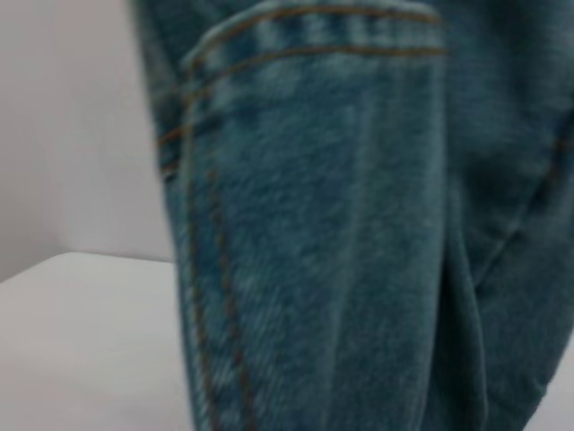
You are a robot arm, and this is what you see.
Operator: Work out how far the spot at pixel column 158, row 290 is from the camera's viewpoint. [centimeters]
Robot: 53.6 centimeters.
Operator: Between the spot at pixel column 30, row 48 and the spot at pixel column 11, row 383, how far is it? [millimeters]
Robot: 319 millimeters.
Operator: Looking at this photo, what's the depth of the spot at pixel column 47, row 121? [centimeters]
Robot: 58.2 centimeters.
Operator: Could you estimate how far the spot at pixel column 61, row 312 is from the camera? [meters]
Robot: 0.536 meters.
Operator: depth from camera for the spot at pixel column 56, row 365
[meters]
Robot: 0.441 meters.
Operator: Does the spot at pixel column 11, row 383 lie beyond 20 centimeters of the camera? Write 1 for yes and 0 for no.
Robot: 1
